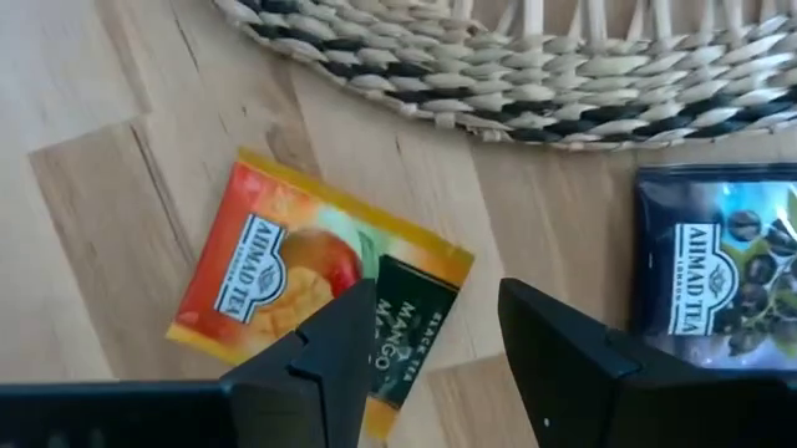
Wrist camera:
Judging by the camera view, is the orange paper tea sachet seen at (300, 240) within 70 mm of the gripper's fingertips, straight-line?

Yes

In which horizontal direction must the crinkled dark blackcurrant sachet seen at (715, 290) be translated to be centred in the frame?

Left

